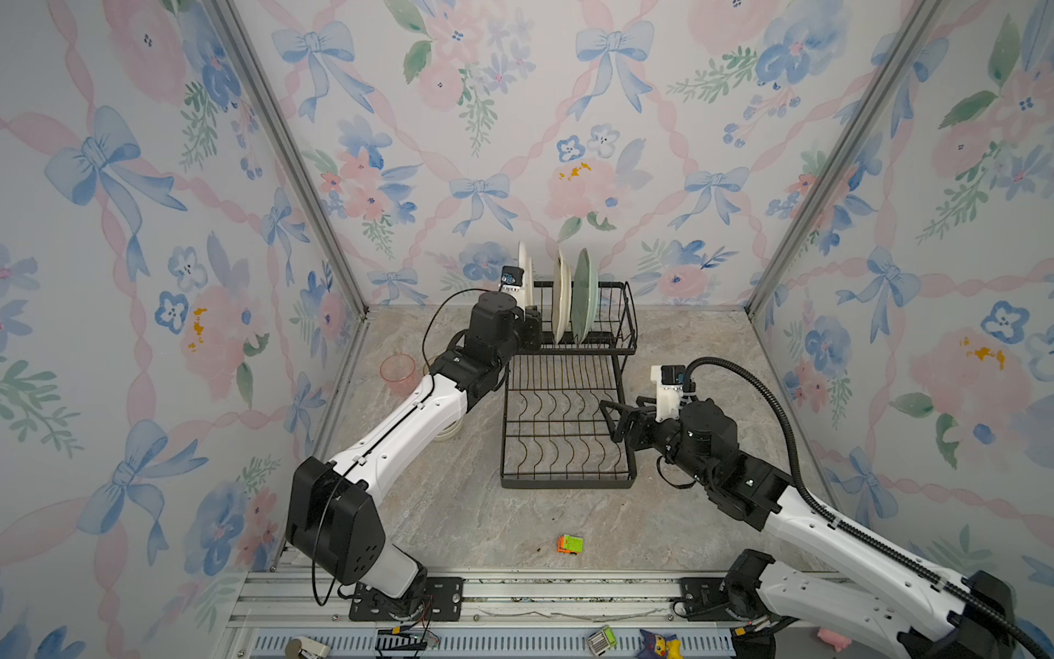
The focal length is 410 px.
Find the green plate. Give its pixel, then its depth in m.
(584, 319), 0.764 m
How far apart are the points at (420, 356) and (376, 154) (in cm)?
49.9
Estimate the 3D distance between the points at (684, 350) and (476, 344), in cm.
73.2
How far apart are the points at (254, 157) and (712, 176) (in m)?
0.979
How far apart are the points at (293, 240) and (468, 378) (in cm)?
65.7
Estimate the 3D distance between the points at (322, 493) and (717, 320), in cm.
111.9
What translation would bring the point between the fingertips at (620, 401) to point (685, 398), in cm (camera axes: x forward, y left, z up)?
-11.4, -7.6, 1.7
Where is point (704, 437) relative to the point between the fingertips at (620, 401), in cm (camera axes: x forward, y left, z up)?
-20.5, -6.8, -2.3
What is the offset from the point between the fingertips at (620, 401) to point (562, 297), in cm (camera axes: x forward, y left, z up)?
-0.2, 10.6, 19.0
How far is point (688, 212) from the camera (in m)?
1.032
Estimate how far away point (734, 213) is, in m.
1.031
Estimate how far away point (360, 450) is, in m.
0.461
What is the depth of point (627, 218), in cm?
104.8
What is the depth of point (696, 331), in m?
1.185
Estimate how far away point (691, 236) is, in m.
1.079
